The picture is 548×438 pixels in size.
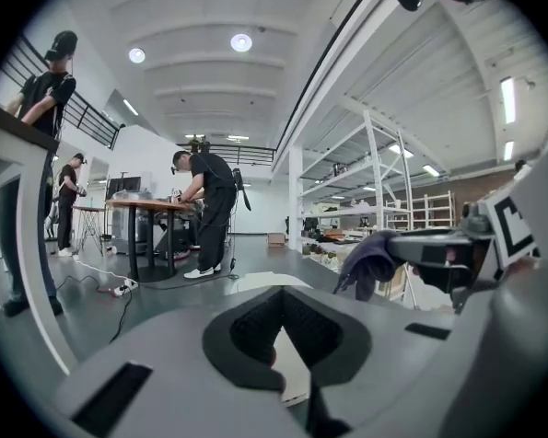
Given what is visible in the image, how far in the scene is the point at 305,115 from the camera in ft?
6.97

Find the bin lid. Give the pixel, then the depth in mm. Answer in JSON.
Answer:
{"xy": [261, 281], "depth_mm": 417}

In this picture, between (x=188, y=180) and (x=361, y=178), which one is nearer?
(x=361, y=178)

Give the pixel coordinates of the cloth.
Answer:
[369,259]

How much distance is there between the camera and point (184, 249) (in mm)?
2045

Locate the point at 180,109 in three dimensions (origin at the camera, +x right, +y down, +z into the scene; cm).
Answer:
(-427.0, -490.6, 458.8)

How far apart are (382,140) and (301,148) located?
198.1 cm

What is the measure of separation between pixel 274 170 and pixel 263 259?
3.65m

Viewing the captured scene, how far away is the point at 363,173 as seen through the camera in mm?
1302

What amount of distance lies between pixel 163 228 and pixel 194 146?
4.57 metres

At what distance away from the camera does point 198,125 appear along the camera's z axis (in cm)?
589.4

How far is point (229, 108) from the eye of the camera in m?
5.03

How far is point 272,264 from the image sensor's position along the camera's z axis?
1906 mm

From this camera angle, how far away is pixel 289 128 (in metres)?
2.73

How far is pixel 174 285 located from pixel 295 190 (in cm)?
255.8

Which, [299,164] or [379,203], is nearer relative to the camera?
[379,203]

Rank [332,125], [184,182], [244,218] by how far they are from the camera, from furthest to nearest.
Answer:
[244,218] → [184,182] → [332,125]

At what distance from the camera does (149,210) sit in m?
1.35

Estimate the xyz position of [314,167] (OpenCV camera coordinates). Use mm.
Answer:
(688, -875, 2233)
